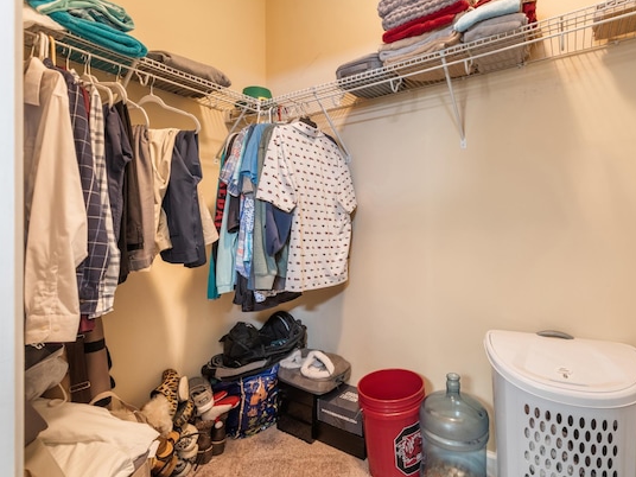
> The hanging clothes located at (50,210) — how long is it?
Roughly 65.5 cm.
> How far from the camera would you say the red towel located at (426,23) is?
Roughly 130.3 cm.
